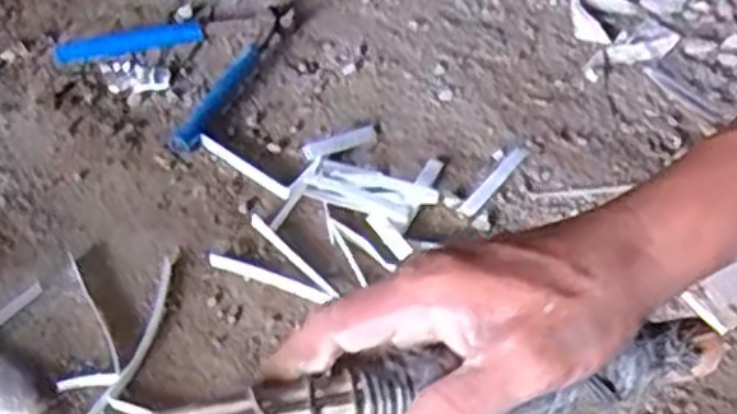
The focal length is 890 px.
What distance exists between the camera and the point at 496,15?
35.88 inches

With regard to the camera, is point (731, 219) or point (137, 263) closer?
point (731, 219)

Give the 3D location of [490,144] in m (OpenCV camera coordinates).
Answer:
(0.100, -0.051, 0.757)

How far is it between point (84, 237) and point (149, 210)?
56 mm

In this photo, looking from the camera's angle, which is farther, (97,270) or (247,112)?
(247,112)

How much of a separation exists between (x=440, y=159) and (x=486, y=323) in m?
0.42

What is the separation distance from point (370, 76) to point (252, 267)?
0.26 m

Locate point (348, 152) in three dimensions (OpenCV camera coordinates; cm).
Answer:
(-1.9, -4.4, 73.7)

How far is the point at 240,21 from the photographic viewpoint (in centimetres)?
88.2

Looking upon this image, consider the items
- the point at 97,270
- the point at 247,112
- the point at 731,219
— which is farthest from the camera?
the point at 247,112

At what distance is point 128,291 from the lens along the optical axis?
24.91 inches

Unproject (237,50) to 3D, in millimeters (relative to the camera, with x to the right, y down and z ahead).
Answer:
(-127, -149, 851)

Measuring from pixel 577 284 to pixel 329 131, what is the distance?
18.11 inches

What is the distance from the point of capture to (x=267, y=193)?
2.334 ft

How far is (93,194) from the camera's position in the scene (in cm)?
69.4

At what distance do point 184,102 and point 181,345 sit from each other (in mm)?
270

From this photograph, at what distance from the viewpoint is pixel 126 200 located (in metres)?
0.69

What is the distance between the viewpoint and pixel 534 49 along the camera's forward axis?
2.837 feet

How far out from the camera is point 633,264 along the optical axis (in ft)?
1.10

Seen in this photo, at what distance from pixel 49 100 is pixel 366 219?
0.31 meters

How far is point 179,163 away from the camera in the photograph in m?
0.72

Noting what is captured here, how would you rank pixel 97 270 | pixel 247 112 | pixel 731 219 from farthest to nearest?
pixel 247 112, pixel 97 270, pixel 731 219
